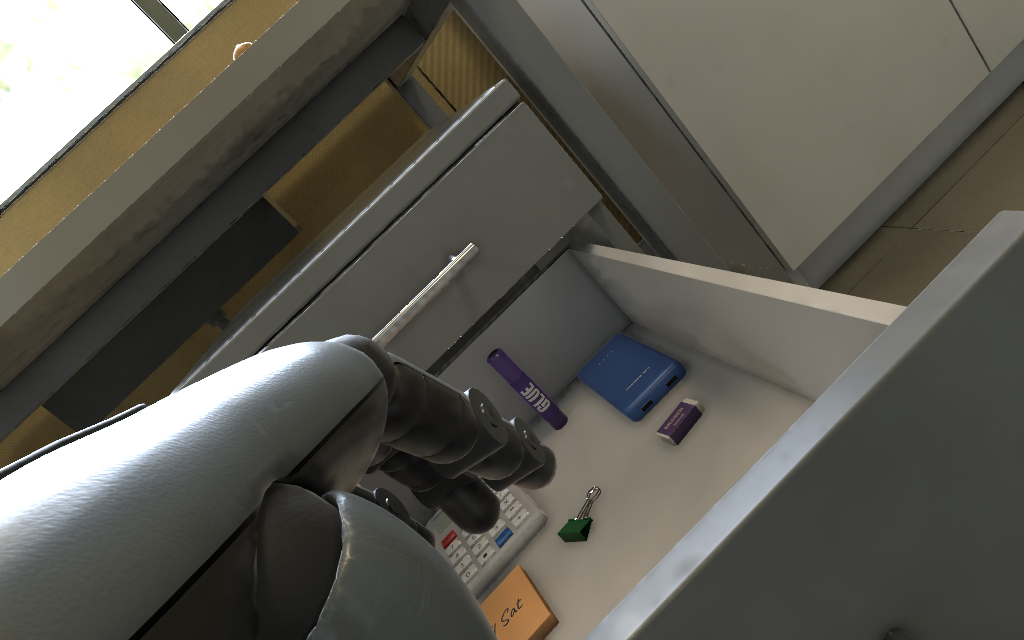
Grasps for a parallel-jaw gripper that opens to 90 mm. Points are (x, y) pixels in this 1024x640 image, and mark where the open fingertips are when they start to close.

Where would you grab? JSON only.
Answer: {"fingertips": [[669, 408], [700, 441]]}

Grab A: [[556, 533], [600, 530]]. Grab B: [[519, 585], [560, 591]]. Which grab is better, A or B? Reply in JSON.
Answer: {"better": "A", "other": "misses"}

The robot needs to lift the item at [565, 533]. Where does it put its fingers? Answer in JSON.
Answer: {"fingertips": [[559, 514], [596, 553]]}

